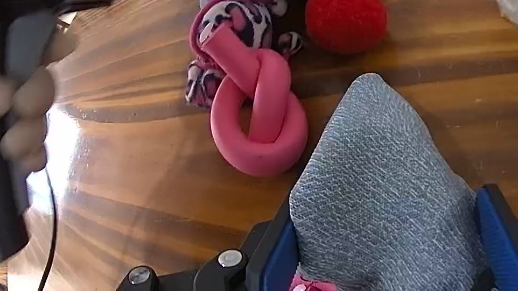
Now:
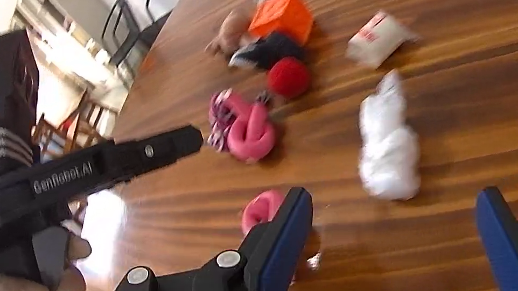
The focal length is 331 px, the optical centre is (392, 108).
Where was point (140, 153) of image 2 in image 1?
moved
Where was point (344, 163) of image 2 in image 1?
hidden
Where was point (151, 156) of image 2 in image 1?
moved
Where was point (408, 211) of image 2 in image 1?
out of view
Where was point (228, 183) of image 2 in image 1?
[208, 210]
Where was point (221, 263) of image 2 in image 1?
on the gripper
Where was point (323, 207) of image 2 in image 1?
out of view
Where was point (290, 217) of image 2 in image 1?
on the gripper
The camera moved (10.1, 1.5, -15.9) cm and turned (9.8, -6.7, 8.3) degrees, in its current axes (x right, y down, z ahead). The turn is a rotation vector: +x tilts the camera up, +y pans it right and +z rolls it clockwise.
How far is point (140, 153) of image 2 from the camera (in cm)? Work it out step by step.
In image 1: it moved, so can't triangulate
Estimated depth ~ 13.7 cm
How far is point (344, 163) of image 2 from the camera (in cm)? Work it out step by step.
In image 1: hidden, so can't triangulate
Estimated depth ~ 27.0 cm
